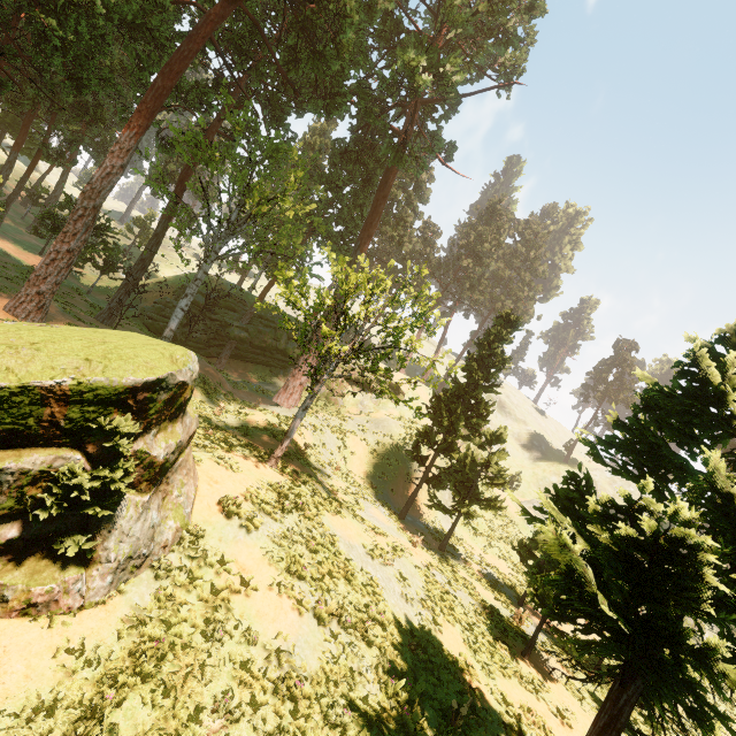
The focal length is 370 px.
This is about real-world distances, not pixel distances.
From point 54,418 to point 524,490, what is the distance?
59136mm

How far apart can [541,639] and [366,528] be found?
1073 centimetres

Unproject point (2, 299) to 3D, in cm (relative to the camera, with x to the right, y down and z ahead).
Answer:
(-1842, -345, 1856)

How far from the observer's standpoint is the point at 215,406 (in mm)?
22016

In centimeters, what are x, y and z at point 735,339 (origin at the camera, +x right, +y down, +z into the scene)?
(825, -63, 827)

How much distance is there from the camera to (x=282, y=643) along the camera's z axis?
8.83 m

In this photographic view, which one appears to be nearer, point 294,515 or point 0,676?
point 0,676

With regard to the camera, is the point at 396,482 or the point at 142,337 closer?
the point at 142,337

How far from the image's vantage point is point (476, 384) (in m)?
25.6

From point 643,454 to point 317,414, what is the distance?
2414 centimetres

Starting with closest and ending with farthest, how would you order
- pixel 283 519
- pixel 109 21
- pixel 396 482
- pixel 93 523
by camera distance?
1. pixel 93 523
2. pixel 283 519
3. pixel 109 21
4. pixel 396 482

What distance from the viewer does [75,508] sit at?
7285mm

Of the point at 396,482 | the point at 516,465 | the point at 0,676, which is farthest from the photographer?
the point at 516,465

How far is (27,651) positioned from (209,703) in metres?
3.27

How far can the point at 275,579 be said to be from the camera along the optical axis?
1018 centimetres

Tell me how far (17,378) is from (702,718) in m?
11.6

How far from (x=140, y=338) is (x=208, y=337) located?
2893 cm

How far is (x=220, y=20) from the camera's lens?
1981 centimetres

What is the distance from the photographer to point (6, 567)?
6578 mm

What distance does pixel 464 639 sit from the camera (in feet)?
45.8

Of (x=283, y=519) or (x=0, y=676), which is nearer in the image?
(x=0, y=676)

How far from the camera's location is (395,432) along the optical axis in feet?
102

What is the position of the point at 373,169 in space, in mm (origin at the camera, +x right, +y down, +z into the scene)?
(506, -19406, 36000)
